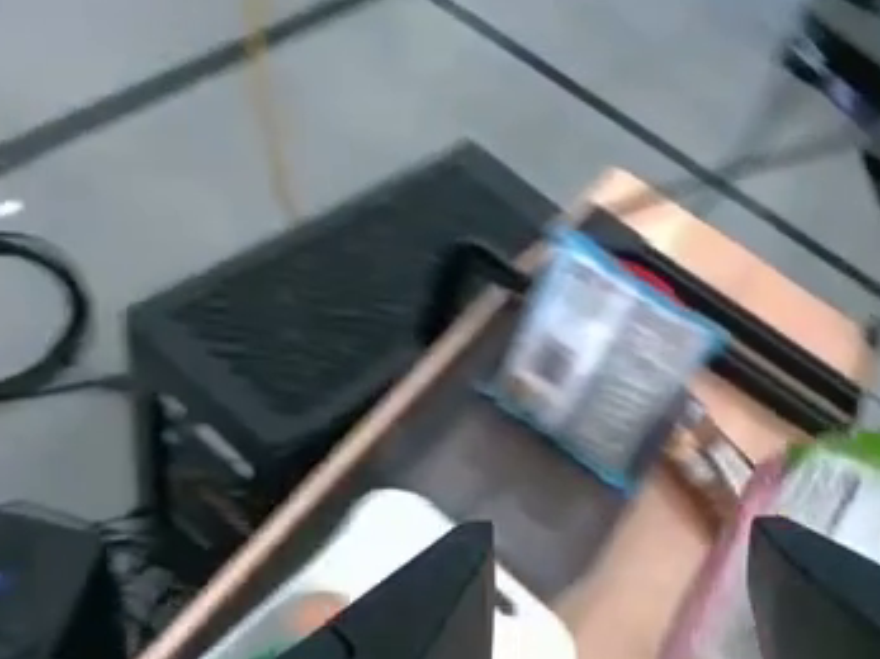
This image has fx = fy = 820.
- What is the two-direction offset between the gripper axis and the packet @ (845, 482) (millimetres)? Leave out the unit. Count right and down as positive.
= +84, +55
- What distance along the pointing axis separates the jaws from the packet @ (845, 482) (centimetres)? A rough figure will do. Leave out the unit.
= 13
